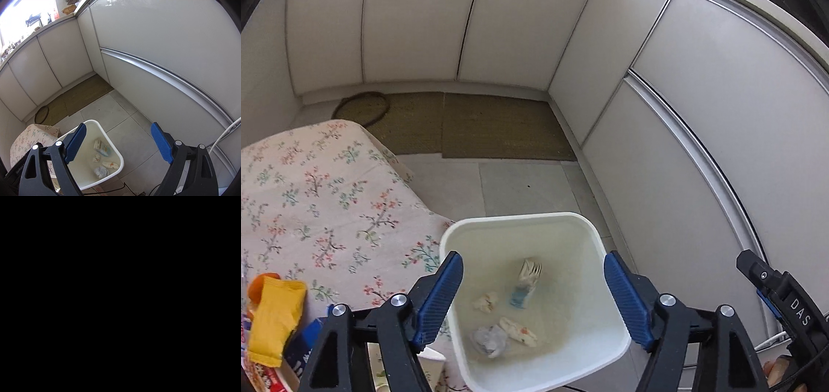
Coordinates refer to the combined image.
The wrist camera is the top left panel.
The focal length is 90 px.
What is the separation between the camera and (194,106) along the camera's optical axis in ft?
0.647

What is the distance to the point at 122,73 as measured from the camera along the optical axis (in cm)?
48.4

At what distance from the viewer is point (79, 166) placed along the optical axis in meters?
0.331

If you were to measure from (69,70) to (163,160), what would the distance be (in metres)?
1.103

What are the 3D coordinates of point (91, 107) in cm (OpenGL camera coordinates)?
(-22.6, -6.4, -75.1)

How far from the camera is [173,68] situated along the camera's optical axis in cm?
20.8

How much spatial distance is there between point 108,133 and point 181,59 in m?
0.562

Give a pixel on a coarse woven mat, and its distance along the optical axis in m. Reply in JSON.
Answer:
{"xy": [84, 96], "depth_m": 0.857}

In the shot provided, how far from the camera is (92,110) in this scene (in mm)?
732

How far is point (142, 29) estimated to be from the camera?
0.210 metres

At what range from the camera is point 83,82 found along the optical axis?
1.023 m

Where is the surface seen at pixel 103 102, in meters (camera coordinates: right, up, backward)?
(-0.130, -0.020, -0.769)

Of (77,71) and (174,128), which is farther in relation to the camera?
(77,71)

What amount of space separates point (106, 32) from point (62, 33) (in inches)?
22.79

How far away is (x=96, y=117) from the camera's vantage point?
67.8 centimetres

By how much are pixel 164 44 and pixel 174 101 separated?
0.589ft

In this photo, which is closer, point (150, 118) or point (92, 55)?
point (150, 118)

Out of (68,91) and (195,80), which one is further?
(68,91)
